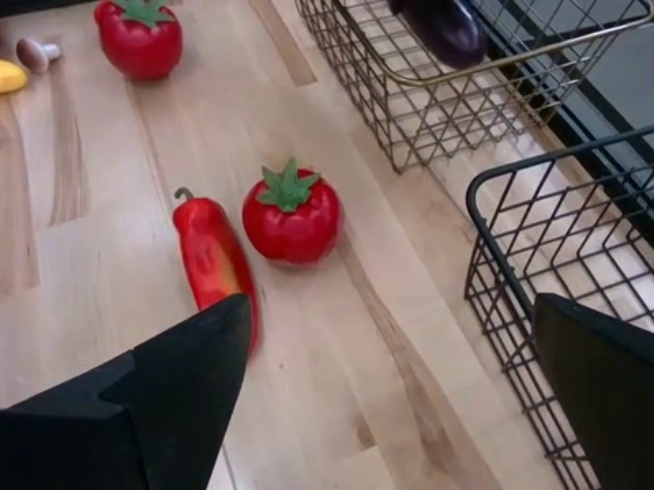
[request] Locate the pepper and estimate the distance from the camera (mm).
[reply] column 214, row 266, 301 mm
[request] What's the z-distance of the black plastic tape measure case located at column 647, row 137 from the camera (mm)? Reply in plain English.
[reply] I don't see the black plastic tape measure case anywhere in the frame.
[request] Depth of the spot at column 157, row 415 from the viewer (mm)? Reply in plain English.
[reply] Looks like 68 mm.
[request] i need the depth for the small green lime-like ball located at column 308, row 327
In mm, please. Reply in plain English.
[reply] This photo doesn't show any small green lime-like ball.
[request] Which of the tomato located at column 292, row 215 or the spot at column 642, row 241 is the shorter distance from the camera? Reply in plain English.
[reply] That's the tomato located at column 292, row 215.
